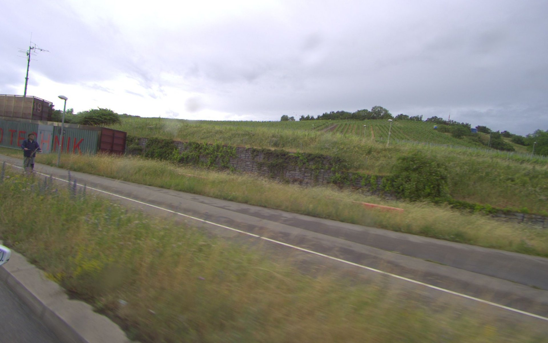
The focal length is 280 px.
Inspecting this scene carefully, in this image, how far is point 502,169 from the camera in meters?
19.7

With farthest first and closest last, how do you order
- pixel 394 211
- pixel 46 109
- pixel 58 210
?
pixel 46 109, pixel 394 211, pixel 58 210

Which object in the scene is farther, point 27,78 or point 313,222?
point 27,78

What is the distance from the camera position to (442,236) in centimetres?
1042

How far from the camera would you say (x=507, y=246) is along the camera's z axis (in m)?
10.3

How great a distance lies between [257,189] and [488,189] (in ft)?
47.9

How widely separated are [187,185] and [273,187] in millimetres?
4594

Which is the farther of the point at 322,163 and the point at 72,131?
the point at 72,131

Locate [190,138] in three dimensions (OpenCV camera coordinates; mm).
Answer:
(-8096, -3741, 27020)

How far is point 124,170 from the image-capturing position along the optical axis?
54.1 feet

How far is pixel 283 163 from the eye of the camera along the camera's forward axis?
21755mm

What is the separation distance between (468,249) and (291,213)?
615 centimetres

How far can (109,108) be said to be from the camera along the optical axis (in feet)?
116

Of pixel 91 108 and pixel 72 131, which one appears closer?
pixel 72 131

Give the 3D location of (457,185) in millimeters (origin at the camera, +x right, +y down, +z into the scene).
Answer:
(11804, 408, 18185)

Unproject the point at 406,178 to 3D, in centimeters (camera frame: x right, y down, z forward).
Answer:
(814, -4, 1744)

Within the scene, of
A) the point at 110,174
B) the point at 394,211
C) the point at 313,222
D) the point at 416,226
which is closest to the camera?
the point at 313,222

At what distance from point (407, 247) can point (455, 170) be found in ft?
44.9

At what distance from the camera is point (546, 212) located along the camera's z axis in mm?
14742

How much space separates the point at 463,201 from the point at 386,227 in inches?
327

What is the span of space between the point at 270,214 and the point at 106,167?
1139cm

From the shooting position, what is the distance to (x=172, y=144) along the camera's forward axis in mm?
26968

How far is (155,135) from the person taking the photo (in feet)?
98.7
